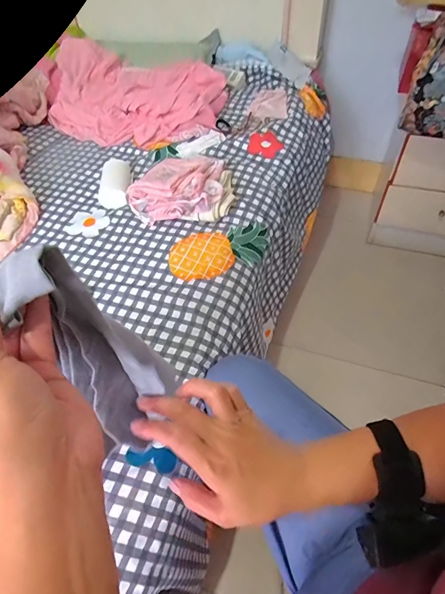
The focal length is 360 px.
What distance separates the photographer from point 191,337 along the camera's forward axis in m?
0.599

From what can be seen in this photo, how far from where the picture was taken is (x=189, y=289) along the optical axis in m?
0.646

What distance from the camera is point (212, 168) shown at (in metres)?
0.800

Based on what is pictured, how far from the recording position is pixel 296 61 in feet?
3.564

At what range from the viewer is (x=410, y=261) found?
1311 millimetres

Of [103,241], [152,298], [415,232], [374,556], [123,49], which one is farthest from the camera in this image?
[415,232]

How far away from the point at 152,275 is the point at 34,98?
2.497 feet

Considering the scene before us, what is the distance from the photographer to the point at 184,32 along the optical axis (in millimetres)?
1226

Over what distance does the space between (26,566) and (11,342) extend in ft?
0.367

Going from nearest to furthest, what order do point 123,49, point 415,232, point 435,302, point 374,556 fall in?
point 374,556, point 123,49, point 415,232, point 435,302

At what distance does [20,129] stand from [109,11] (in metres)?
0.575

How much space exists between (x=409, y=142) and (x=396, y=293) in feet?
2.031

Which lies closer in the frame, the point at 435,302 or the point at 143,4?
the point at 143,4

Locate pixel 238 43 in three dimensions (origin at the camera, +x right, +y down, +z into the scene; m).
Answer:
(0.050, -0.783, 1.124)

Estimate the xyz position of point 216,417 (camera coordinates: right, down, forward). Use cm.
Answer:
(-0.6, 10.5, 31.6)

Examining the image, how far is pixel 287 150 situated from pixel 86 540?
3.032 feet

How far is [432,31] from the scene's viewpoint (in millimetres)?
857

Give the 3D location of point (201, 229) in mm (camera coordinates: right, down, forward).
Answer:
(-44, -140, 750)

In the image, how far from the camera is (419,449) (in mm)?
305

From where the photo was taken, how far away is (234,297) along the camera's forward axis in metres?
0.661

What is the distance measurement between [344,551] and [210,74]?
109.4 cm

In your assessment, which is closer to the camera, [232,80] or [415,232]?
[232,80]
